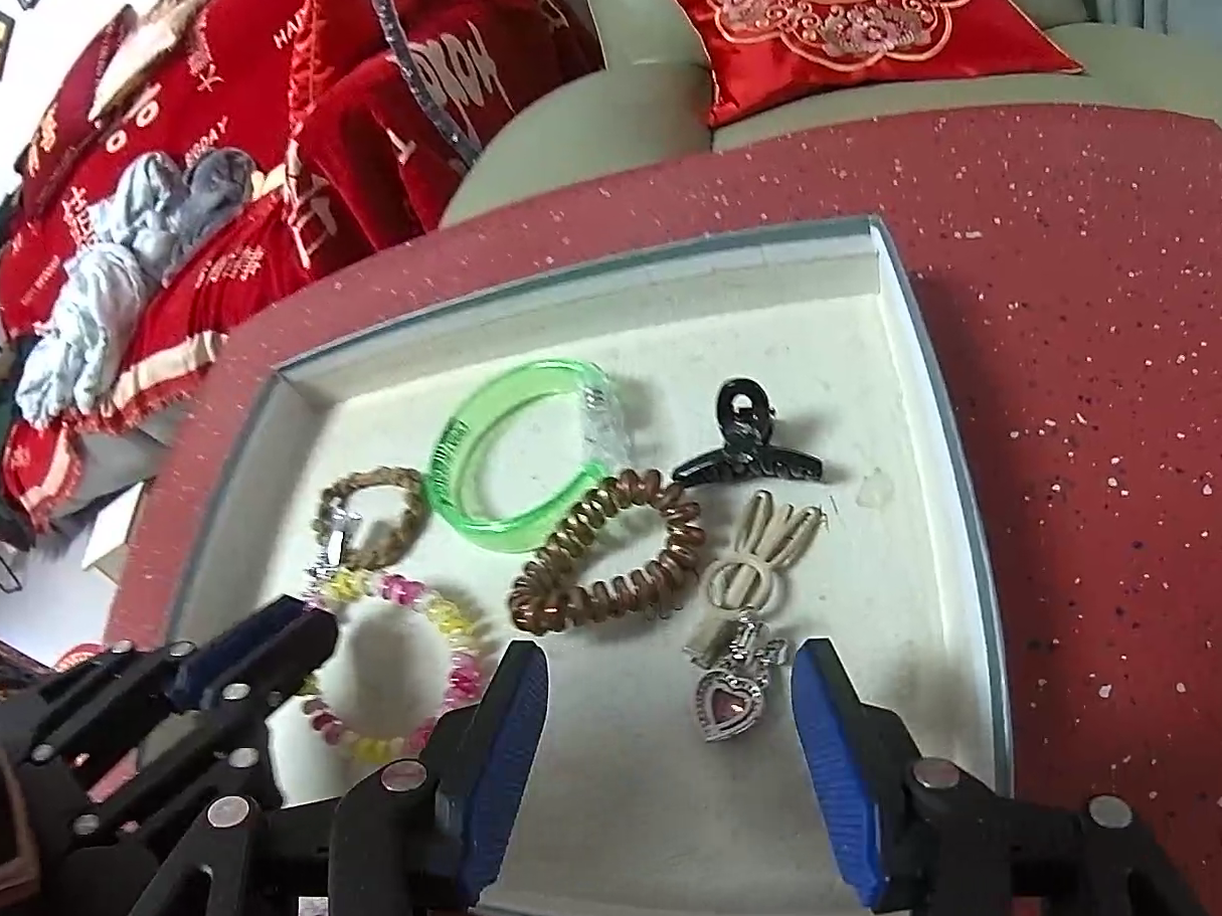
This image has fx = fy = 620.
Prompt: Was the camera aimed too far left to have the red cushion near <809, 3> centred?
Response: Yes

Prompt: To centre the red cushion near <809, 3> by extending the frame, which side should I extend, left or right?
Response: Right

